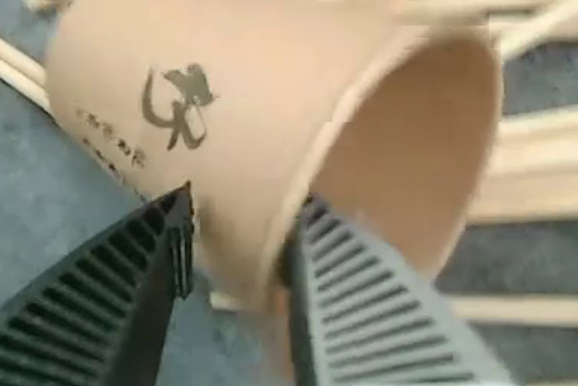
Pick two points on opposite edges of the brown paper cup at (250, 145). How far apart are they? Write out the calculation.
Actual span ≈ 10.9 cm
Edges: (52, 106), (473, 189)
Span in pixels = √((473 − 52)² + (189 − 106)²) = 429 px
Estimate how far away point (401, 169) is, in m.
0.171
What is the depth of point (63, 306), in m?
0.097
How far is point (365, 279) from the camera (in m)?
0.096
